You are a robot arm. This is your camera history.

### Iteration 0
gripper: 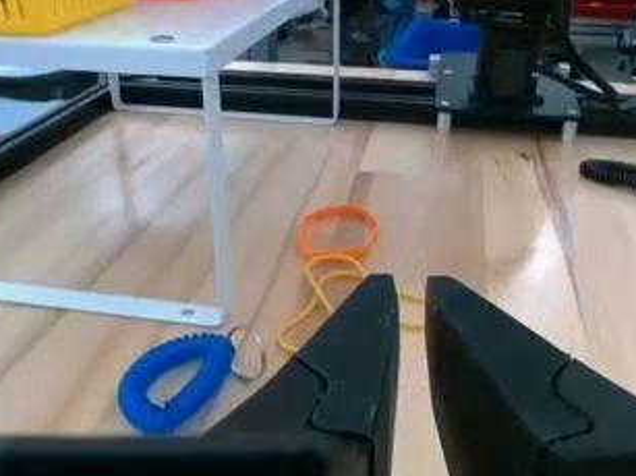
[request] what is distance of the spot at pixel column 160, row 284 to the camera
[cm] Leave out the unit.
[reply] 36.7
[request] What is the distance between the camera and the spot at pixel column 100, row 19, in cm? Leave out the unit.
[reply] 31.2

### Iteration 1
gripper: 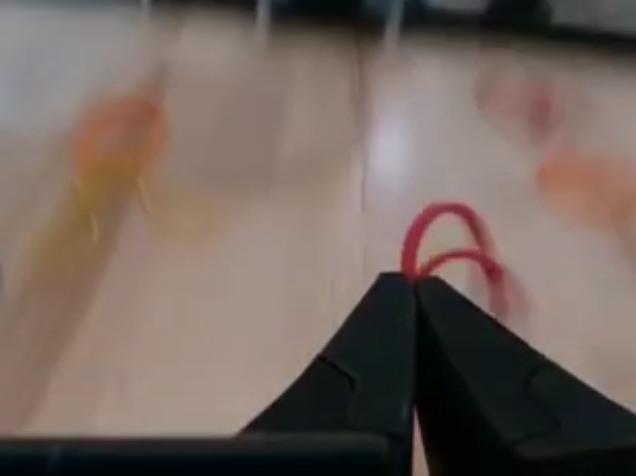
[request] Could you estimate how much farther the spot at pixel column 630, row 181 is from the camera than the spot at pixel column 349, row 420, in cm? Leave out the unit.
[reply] 33.4
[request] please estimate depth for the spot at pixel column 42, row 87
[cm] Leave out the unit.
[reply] 41.5
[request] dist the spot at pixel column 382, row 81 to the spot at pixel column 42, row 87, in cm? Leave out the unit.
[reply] 22.5

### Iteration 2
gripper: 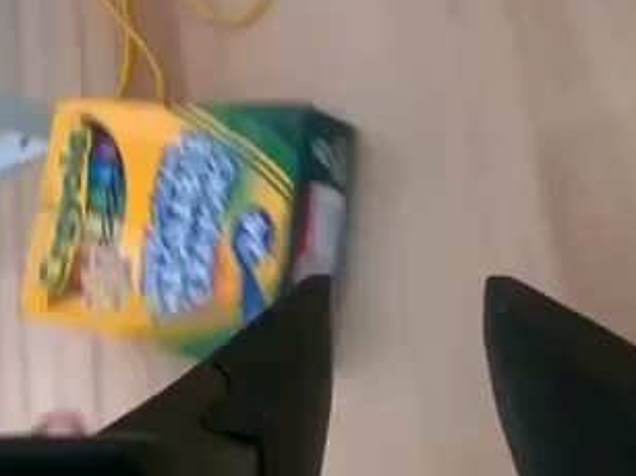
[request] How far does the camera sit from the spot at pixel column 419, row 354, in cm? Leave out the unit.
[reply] 17.4
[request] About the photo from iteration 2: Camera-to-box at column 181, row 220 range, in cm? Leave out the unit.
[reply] 17.9
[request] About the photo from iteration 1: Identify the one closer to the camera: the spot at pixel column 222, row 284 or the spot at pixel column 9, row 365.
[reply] spot at pixel column 9, row 365

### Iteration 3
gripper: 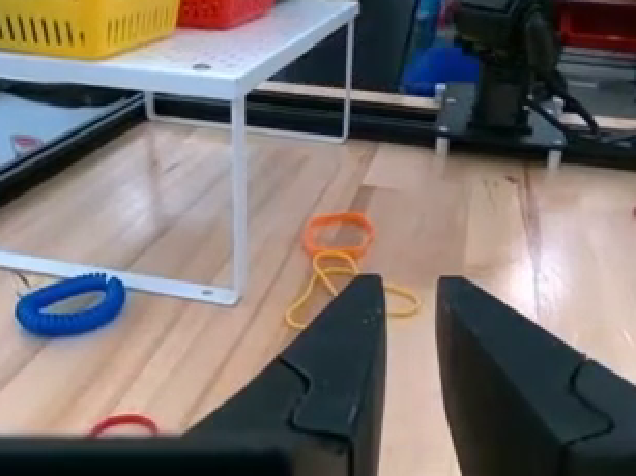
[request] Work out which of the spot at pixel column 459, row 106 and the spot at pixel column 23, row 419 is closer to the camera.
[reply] spot at pixel column 23, row 419
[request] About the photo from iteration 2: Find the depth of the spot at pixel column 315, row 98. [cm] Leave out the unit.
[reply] 19.9
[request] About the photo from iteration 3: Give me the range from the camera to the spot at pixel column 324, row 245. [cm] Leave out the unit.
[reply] 46.8
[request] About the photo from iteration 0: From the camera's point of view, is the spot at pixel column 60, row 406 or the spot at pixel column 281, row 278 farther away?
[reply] spot at pixel column 281, row 278
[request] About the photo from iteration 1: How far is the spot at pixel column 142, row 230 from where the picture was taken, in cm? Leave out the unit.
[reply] 31.1
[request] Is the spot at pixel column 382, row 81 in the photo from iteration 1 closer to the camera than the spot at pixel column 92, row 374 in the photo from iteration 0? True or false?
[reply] false
